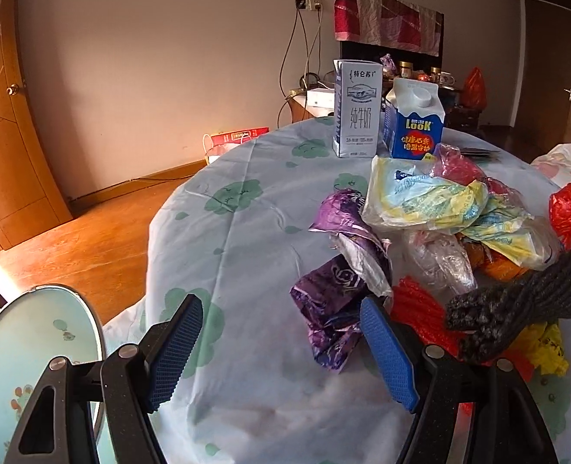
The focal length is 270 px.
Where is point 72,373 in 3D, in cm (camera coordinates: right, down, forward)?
(-6.9, 4.6, 5.7)

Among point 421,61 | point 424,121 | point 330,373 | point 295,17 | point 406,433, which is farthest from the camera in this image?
point 421,61

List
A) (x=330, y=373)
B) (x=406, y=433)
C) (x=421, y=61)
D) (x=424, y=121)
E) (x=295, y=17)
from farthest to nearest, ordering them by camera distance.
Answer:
(x=421, y=61) → (x=295, y=17) → (x=424, y=121) → (x=330, y=373) → (x=406, y=433)

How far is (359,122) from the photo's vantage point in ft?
1.03

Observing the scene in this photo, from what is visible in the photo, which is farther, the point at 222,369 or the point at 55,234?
the point at 55,234

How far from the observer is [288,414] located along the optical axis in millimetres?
111

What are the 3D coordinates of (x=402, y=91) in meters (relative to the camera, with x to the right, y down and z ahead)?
(0.159, -0.191, 0.301)

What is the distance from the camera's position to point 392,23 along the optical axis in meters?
1.23

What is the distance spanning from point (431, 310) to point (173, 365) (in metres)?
0.13

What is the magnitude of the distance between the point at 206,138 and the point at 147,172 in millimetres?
444

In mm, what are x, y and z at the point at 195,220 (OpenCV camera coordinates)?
(-84, -11, 239)

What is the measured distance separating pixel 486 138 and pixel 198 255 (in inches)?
121.59

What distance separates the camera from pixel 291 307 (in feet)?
0.55

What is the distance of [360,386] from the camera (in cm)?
12.2

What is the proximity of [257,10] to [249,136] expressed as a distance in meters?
0.80

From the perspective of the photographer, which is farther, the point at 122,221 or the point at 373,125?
the point at 122,221

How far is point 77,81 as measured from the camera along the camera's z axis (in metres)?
1.00

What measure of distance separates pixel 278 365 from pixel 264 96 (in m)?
1.66

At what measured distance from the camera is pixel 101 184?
1437mm

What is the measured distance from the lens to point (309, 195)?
26.9cm

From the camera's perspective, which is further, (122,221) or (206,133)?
(206,133)

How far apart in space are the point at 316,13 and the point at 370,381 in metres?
1.83

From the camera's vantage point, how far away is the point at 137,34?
1.00 metres
